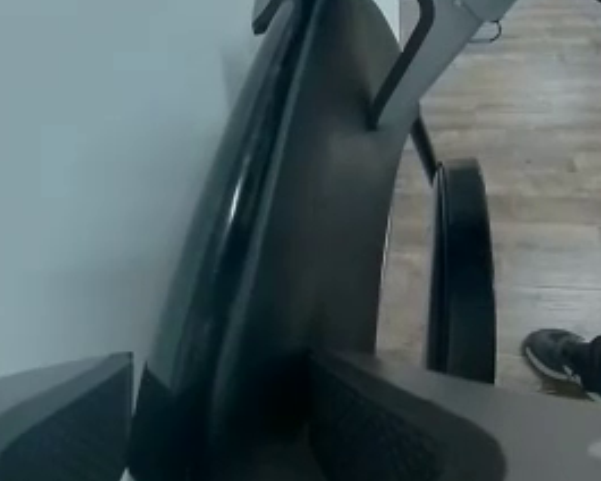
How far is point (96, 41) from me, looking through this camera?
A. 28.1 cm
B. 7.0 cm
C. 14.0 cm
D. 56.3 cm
C
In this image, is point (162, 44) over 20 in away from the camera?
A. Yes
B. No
B
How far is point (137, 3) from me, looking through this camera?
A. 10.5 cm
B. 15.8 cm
B
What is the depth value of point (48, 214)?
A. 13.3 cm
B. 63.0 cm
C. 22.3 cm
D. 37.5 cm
A
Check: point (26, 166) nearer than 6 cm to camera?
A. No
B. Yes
A
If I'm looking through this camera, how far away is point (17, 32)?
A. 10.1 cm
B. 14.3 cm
A
